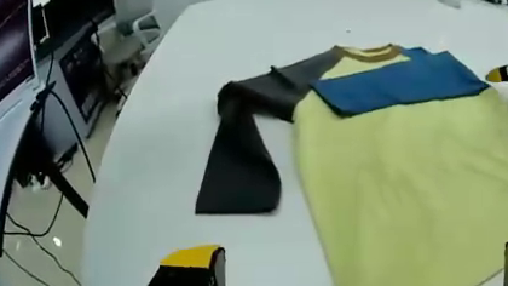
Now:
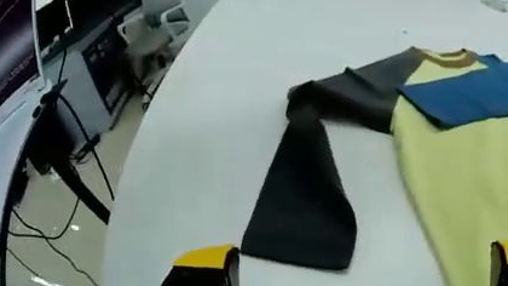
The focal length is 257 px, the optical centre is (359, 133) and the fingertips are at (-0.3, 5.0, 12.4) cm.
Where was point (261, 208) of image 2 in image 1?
[204, 188]
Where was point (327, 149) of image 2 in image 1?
[255, 136]
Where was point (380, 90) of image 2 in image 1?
[297, 86]
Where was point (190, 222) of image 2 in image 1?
[149, 210]
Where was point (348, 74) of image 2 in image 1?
[274, 73]
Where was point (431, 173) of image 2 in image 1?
[324, 158]
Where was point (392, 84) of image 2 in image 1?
[306, 80]
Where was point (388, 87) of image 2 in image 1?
[303, 83]
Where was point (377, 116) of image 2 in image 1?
[286, 109]
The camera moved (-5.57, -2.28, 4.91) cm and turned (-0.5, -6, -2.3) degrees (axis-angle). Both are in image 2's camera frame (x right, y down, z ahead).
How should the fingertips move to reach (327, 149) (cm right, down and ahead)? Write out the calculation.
Match in image 1: (255, 136)
Lens distortion: too large to triangulate
Depth: about 24.9 cm
Right of the camera = (x - centre x) * depth / focal length = (327 - 359) * 24.9 / 257 = -3.1 cm
Down from the camera = (y - centre y) * depth / focal length = (149 - 133) * 24.9 / 257 = 1.6 cm
Offset = (right, down, depth) - fingertips = (-3.1, 1.6, 24.9) - (-0.3, 5.0, 12.4) = (-2.8, -3.4, 12.5) cm
Would closing now pinch that exact spot? no
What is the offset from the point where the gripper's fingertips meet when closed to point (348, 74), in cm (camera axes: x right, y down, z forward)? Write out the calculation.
Match in image 1: (274, 73)
Lens distortion: too large to triangulate
Depth: about 34.2 cm
Right of the camera = (x - centre x) * depth / focal length = (348 - 359) * 34.2 / 257 = -1.5 cm
Down from the camera = (y - centre y) * depth / focal length = (74 - 133) * 34.2 / 257 = -7.9 cm
Offset = (right, down, depth) - fingertips = (-1.5, -7.9, 34.2) - (-0.3, 5.0, 12.4) = (-1.2, -12.9, 21.8) cm
Would closing now pinch that exact spot? no
